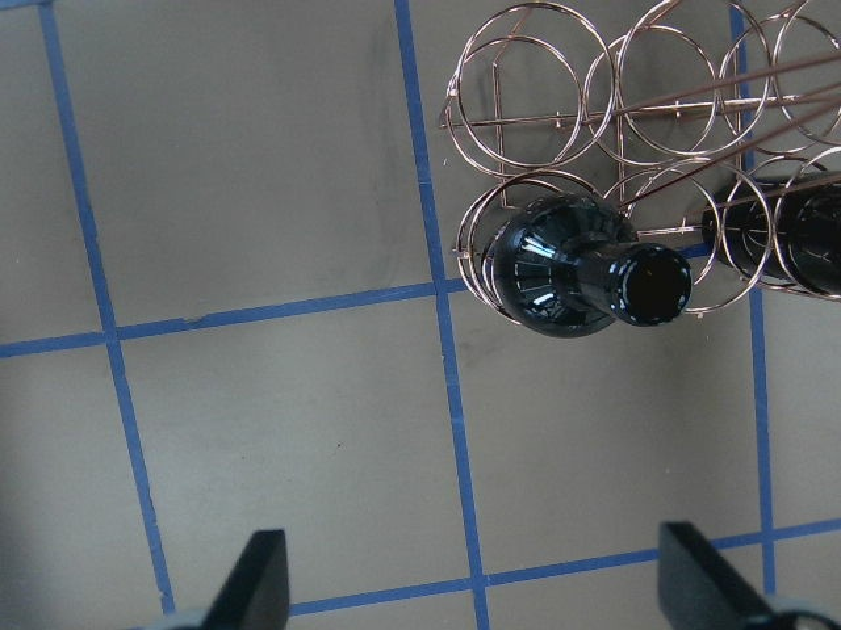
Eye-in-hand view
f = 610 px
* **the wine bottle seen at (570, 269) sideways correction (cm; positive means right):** +5
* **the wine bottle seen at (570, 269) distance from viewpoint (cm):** 26
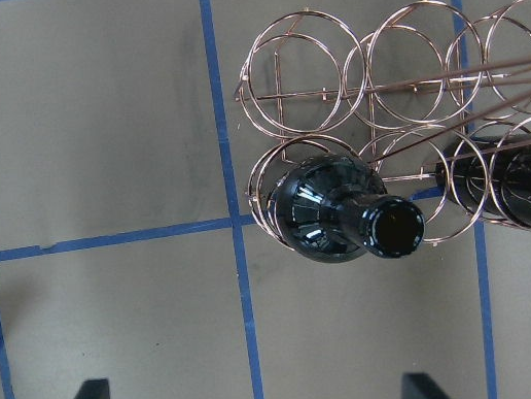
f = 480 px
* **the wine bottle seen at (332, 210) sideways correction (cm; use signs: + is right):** +5
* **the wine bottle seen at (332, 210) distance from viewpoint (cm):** 27
